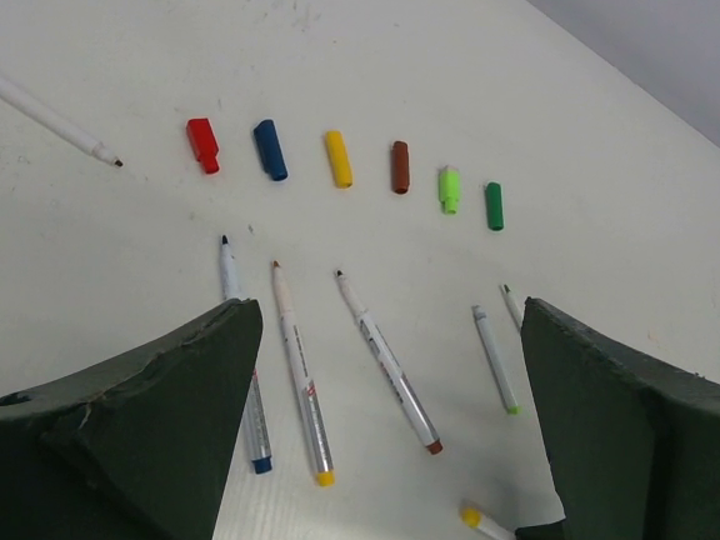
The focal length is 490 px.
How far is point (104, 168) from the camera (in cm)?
27.4
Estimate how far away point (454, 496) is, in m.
0.311
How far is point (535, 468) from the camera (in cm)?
35.1
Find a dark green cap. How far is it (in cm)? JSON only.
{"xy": [494, 189], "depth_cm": 42.3}
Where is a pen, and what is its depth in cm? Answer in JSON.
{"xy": [396, 380], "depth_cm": 31.2}
